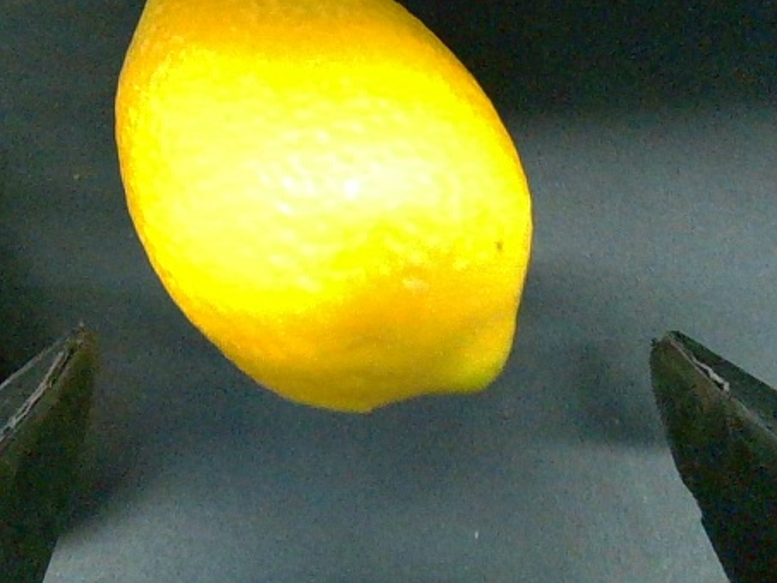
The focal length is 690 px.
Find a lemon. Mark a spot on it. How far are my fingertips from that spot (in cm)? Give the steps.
Where the fingertips would meet: pixel (366, 357), depth ≈ 10.0 cm
Lemon: pixel (321, 179), depth ≈ 9.1 cm
Ahead = object depth − fingertip depth = 9.1 − 10.0 = -0.9 cm
Right of the fingertips ≈ -0.7 cm
Down from the fingertips ≈ -2.6 cm
Straight-line distance = √(ahead² + right² + down²) = √((-0.9)² + (-0.7)² + (-2.6)²) = 2.8 cm
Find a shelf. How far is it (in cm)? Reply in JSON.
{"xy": [656, 42], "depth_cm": 13.7}
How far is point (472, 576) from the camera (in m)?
0.137
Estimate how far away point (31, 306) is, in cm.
16.4
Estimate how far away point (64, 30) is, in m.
0.169
